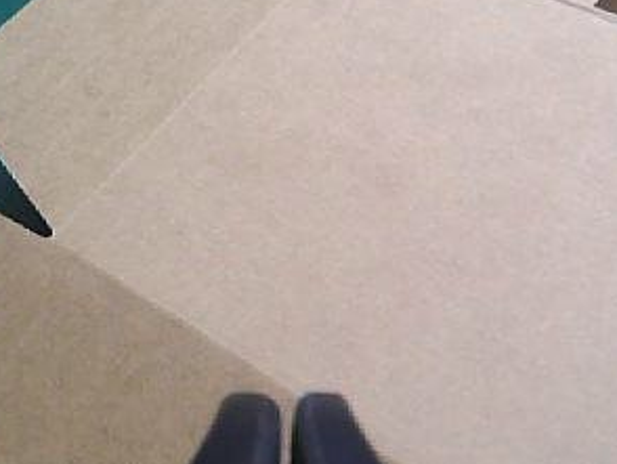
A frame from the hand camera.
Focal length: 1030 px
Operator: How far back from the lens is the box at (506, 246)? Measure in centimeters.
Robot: About 31.8 centimeters
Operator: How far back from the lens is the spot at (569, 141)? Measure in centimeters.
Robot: About 34.2 centimeters
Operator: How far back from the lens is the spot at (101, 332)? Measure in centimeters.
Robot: About 30.2 centimeters
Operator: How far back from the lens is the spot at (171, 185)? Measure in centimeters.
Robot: About 34.1 centimeters
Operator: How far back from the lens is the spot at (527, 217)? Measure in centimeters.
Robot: About 32.4 centimeters
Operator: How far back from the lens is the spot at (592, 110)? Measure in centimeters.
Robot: About 35.0 centimeters
